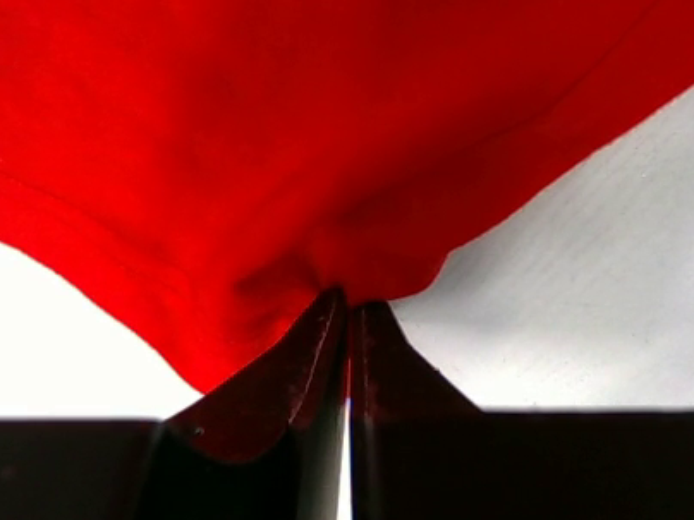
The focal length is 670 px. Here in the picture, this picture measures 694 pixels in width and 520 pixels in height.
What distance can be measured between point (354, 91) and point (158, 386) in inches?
4.74

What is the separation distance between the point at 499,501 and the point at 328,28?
8.6 cm

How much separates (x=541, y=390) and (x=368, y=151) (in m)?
0.077

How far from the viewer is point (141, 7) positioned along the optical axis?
11.0cm

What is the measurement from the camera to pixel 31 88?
0.421 feet

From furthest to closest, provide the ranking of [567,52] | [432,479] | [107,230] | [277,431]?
[107,230], [567,52], [277,431], [432,479]

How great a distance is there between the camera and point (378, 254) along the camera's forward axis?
0.426ft

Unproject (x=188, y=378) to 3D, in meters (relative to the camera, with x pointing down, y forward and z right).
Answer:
(0.031, 0.178, -0.041)

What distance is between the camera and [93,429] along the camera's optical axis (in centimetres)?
3.5

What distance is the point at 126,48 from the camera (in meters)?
0.117

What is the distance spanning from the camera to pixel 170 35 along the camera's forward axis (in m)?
0.112

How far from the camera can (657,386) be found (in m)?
0.147

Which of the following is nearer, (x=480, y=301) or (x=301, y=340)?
(x=301, y=340)

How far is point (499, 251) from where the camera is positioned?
0.130 m

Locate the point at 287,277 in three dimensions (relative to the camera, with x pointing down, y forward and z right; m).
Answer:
(0.003, 0.143, -0.012)

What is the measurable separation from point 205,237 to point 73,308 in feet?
0.187

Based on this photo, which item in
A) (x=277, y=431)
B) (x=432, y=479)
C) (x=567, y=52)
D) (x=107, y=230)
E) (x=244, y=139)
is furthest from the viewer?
(x=107, y=230)

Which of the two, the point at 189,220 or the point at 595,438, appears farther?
the point at 189,220

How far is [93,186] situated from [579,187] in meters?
0.098

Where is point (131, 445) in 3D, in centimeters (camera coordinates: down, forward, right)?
(0.9, 3.5, -1.1)

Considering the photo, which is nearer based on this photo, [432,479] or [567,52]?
[432,479]

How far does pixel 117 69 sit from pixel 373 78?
0.157ft

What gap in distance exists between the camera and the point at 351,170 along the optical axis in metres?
0.119
